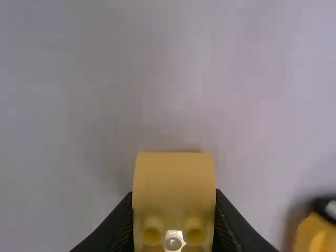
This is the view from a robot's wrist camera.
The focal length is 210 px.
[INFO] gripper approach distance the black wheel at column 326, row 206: 1.6 cm.
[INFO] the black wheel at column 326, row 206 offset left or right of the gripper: Right by 9.0 cm.
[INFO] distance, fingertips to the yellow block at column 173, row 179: 2.2 cm.
